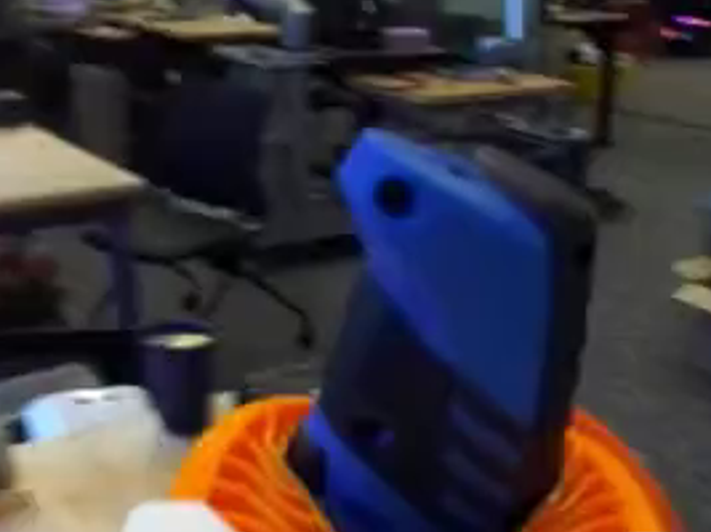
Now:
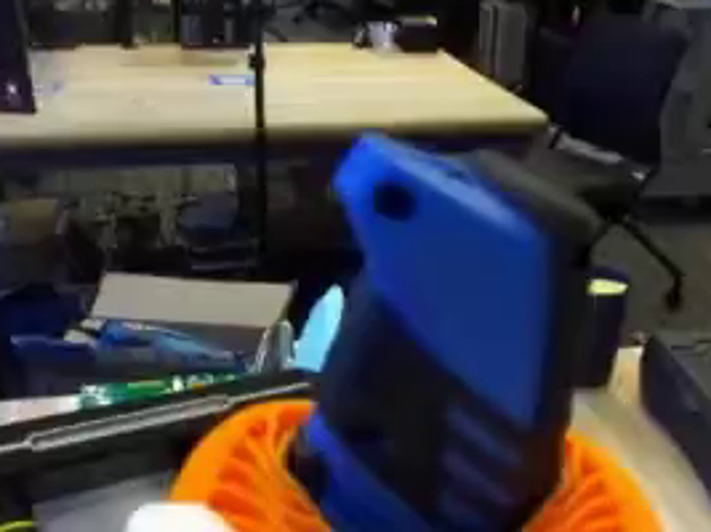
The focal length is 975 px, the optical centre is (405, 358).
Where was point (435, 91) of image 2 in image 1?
[29, 166]
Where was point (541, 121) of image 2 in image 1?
[144, 186]
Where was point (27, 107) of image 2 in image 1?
out of view
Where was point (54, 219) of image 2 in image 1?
out of view
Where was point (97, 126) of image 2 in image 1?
out of view
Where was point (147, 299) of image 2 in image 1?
out of view
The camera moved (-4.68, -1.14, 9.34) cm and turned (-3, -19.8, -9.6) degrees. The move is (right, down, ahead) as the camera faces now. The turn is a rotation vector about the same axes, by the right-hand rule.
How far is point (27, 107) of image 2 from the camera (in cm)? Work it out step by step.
Match in image 1: out of view, so can't triangulate
Estimated depth ~ 140.9 cm
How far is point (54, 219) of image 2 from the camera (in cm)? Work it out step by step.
Match in image 1: out of view, so can't triangulate
Estimated depth ~ 261.5 cm
